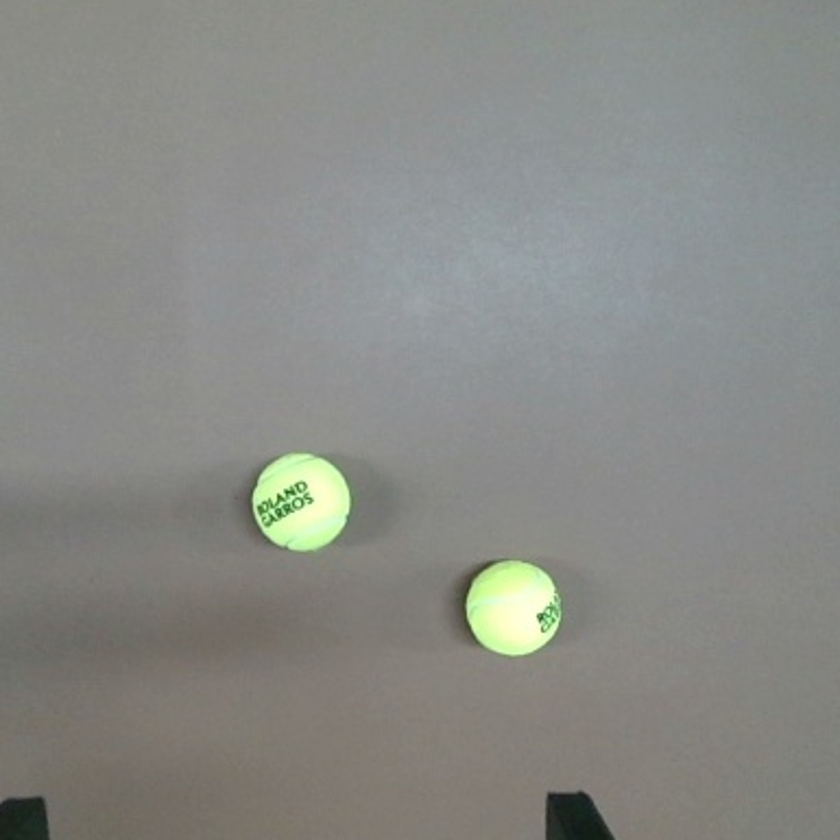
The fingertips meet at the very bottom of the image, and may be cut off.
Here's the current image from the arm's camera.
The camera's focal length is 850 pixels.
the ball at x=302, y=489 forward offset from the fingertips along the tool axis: 16.8 in.
